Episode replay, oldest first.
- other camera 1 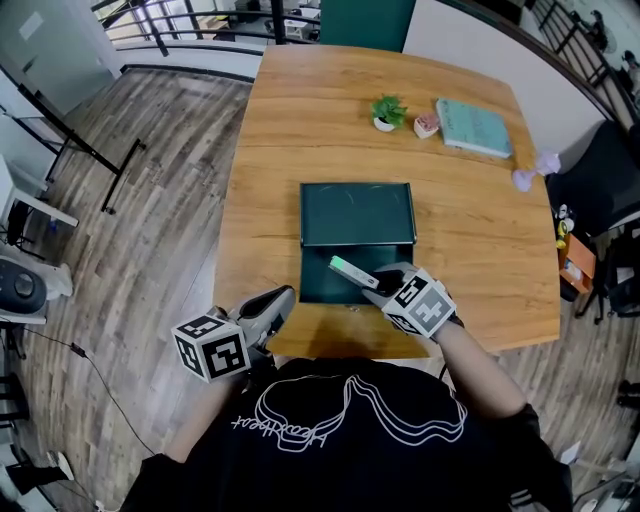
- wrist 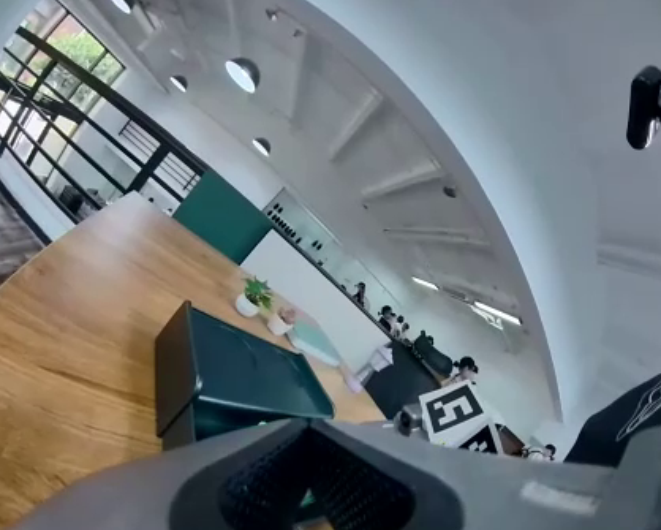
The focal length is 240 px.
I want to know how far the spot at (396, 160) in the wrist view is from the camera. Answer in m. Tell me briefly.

Close to 4.0 metres.

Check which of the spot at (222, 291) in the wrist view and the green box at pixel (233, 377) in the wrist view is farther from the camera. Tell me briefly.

Probably the spot at (222, 291) in the wrist view.

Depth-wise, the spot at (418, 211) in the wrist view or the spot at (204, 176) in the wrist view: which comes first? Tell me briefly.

The spot at (204, 176) in the wrist view, by the look of it.

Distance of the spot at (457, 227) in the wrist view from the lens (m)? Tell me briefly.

It's about 4.0 metres away.

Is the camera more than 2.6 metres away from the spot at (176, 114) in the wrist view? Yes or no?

Yes

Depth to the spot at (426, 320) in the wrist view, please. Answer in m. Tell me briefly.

Roughly 5.4 metres.

